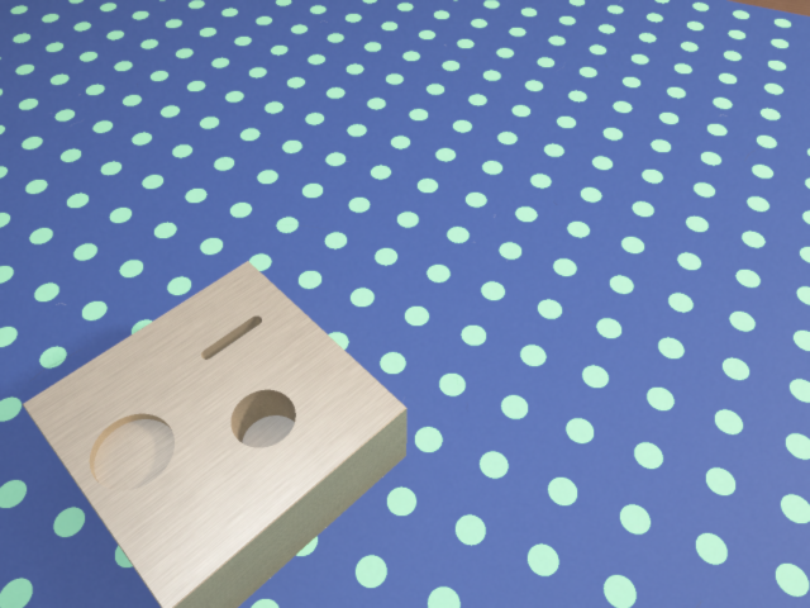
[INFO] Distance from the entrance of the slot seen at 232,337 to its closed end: 0.9cm
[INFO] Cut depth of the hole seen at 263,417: 2.6cm
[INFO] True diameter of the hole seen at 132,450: 3.7cm
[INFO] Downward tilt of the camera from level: 53°
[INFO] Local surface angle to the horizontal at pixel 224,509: 0°
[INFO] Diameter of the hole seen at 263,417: 3.0cm
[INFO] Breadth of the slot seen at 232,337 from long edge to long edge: 0.6cm
